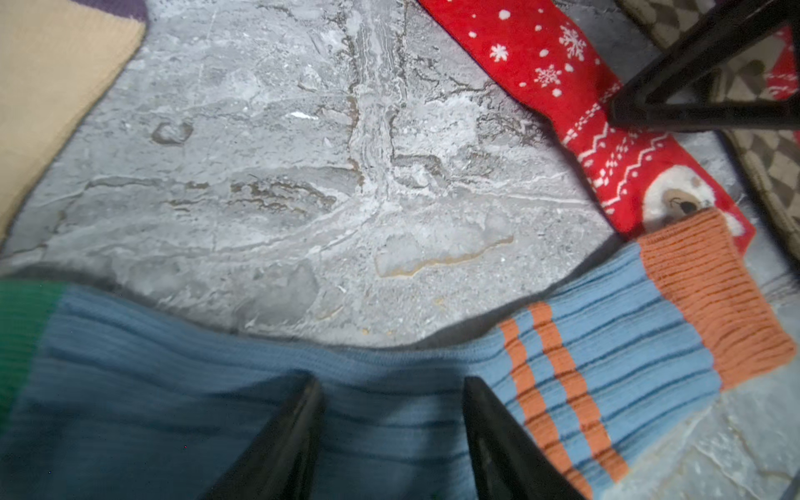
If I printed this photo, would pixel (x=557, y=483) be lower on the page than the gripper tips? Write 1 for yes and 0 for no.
1

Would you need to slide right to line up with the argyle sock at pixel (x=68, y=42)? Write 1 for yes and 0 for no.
0

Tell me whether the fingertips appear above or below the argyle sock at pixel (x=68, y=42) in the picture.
below

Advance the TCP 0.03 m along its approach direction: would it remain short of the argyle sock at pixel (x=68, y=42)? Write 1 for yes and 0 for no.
1

